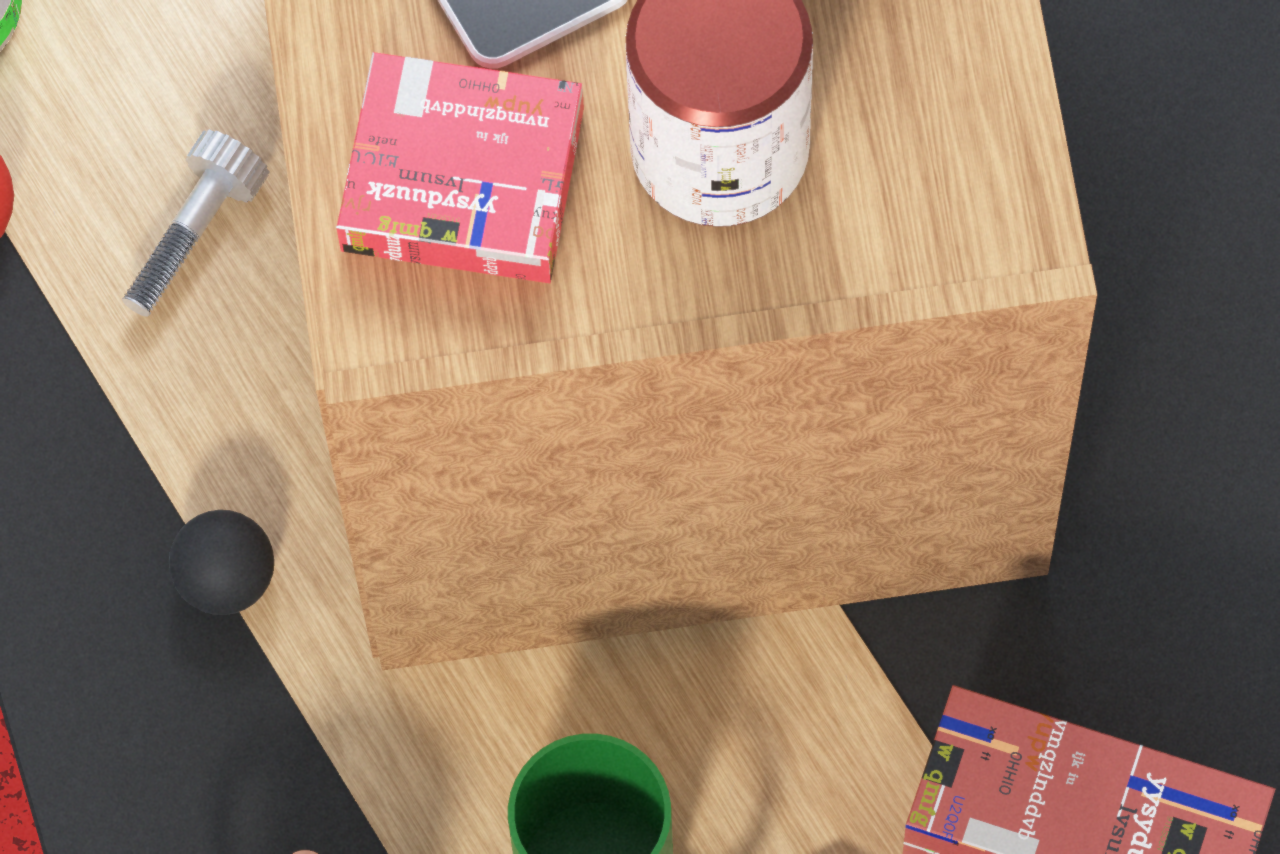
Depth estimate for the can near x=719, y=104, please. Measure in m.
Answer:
2.03 m
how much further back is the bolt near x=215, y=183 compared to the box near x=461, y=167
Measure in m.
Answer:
0.39 m
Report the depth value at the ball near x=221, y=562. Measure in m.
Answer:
2.41 m
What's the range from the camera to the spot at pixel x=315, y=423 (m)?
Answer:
2.48 m
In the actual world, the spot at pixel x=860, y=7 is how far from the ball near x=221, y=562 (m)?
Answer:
0.44 m
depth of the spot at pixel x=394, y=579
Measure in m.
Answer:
2.32 m
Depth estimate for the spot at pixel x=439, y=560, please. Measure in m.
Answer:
2.31 m
